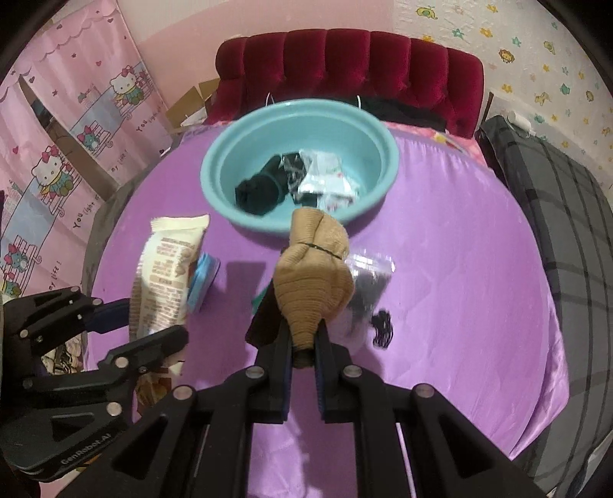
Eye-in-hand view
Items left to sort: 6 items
Could you work out the distance between the basin at (218, 168) and pixel (130, 280)? Roughly is fine. Write numbers in words.
=> Twenty-five centimetres.
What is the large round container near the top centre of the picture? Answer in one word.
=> Basin
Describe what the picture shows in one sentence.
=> Black gripper jaws hold a tan bundled fabric item above a purple-covered surface with a turquoise basin and some packaged items on it.
If you measured straight from pixel (282, 274) to the tan bundled sock at (314, 276) with a ruler, what would you get? Roughly is fine. Write numbers in words.
=> Two centimetres.
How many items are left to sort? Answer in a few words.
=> 6 items
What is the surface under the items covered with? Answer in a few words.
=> A shiny purple cloth
Work out how far pixel (456, 328) is from the camera's viewpoint. Roughly is fine. Write numbers in words.
=> Twenty-five centimetres.
